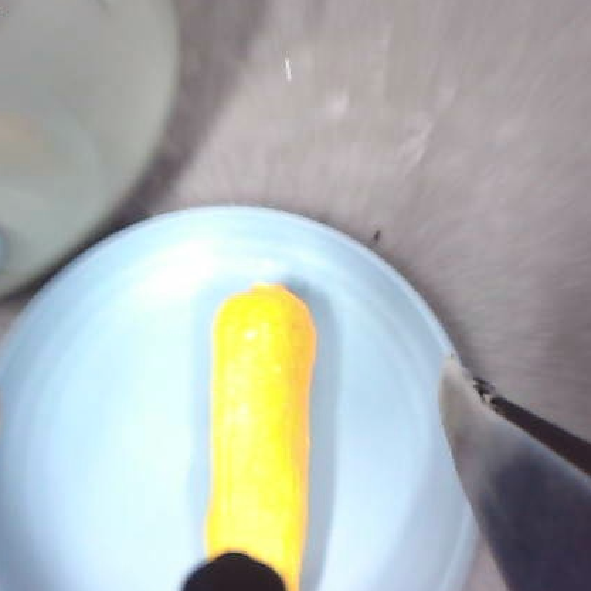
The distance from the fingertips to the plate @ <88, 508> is 16cm.
